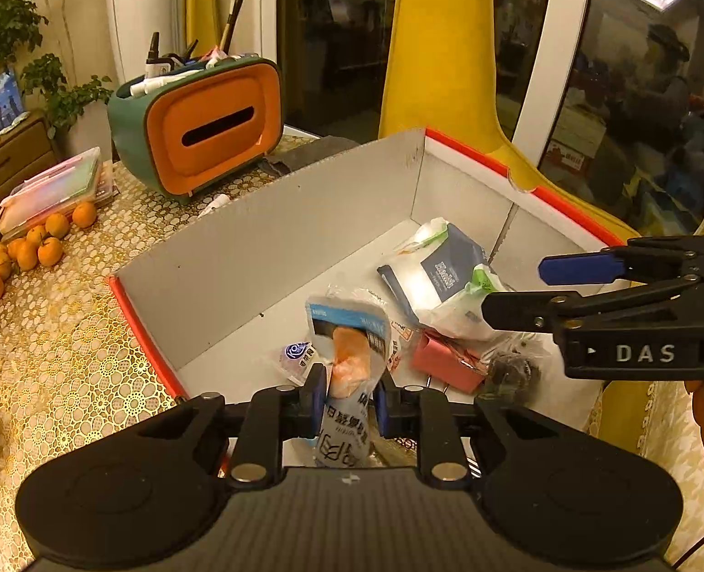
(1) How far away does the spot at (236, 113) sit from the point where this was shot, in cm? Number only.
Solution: 34.7
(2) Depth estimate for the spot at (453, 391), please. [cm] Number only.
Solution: 23.5
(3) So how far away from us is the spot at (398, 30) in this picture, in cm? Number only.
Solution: 37.2
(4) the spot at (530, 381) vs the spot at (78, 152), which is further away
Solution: spot at (78, 152)
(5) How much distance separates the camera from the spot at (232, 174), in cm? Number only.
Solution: 41.3
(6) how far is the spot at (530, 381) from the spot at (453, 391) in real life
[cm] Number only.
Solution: 5.7
